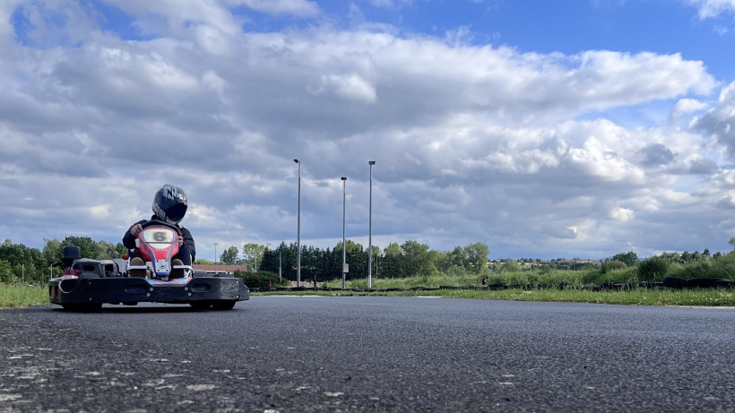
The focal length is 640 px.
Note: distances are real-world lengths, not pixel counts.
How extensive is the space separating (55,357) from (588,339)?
164 inches

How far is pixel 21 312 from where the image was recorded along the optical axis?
382 inches

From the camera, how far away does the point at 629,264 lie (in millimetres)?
37656

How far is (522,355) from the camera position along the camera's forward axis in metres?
4.42

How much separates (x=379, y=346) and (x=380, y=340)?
0.42 metres

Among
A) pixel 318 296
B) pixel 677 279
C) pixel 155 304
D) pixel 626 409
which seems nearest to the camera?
pixel 626 409

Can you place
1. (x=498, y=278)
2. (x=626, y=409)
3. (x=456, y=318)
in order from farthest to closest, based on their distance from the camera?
(x=498, y=278) → (x=456, y=318) → (x=626, y=409)

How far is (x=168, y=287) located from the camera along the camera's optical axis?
10.1 metres

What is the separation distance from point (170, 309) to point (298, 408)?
9.01 metres

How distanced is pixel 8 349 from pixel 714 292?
52.3 feet

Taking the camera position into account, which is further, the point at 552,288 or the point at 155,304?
the point at 552,288

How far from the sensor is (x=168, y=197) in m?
11.9

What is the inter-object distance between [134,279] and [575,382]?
26.7 feet

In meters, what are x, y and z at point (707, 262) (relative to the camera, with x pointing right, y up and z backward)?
(14.91, -2.47, -28.02)

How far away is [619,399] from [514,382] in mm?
558

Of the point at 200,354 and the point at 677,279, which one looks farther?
the point at 677,279

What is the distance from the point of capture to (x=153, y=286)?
10023 millimetres

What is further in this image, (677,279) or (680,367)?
(677,279)

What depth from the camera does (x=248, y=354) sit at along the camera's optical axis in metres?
4.32

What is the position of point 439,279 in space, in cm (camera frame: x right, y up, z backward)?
(532, -542, -4712)

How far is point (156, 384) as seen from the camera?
3.19m

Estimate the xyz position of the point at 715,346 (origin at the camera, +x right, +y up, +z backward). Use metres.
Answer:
(2.76, -1.11, -5.07)

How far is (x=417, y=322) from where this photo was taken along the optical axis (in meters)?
7.51
